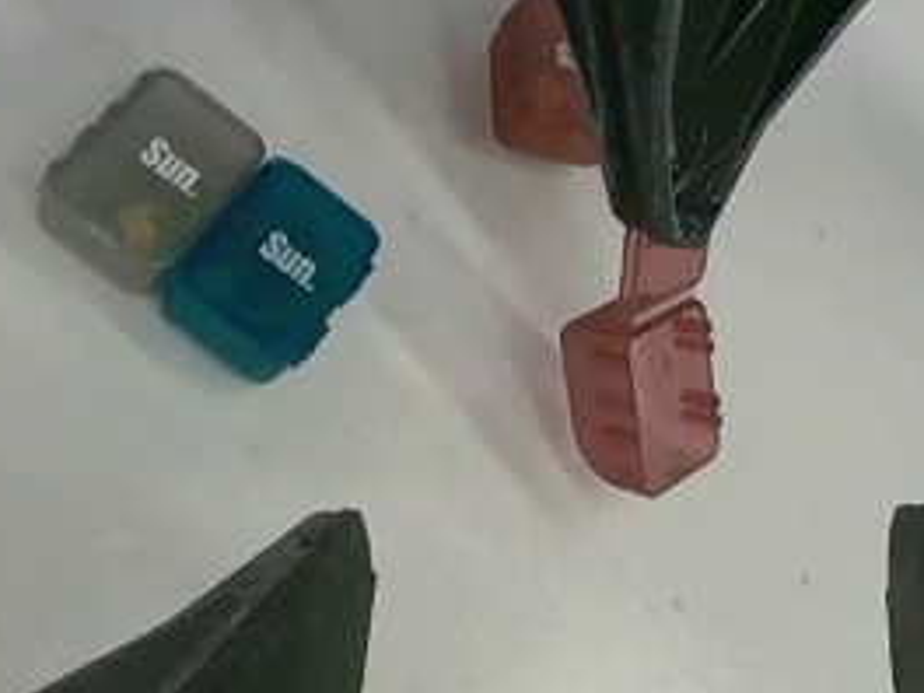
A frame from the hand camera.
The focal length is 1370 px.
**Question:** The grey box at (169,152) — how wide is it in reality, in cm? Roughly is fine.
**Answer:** About 3 centimetres.

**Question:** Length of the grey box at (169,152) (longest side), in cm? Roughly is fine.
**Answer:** About 4 centimetres.

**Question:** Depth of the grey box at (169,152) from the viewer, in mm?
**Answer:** 261 millimetres or so.

